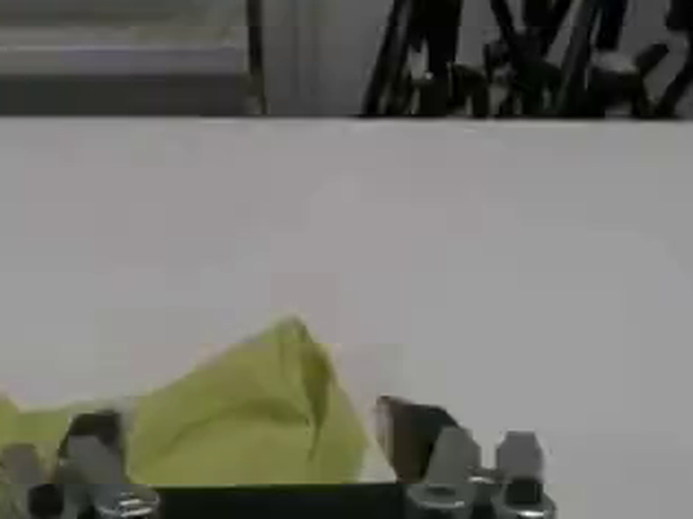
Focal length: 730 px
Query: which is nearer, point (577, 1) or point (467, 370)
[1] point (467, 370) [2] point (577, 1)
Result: [1]
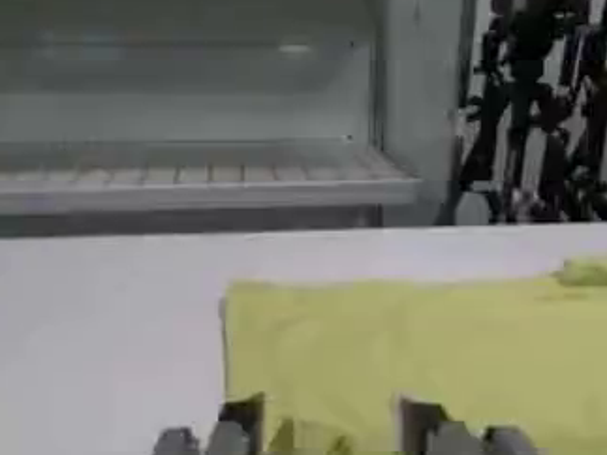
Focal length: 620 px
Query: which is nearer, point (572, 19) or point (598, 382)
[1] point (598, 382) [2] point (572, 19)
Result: [1]
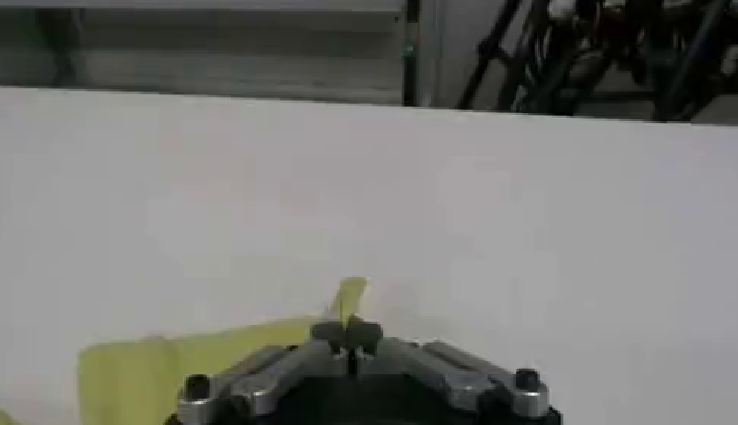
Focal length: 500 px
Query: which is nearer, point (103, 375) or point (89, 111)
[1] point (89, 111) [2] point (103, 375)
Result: [2]
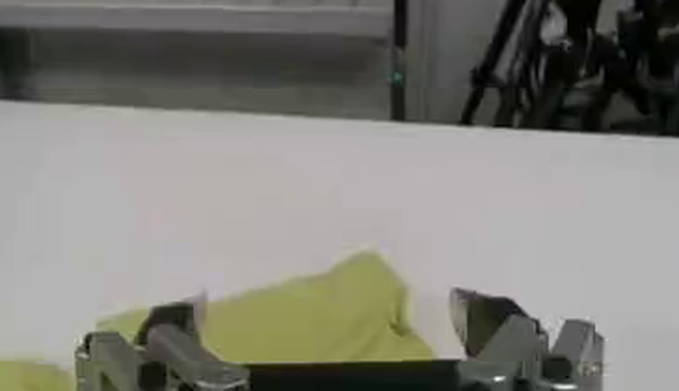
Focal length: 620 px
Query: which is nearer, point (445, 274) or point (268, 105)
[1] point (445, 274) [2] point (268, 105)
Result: [1]
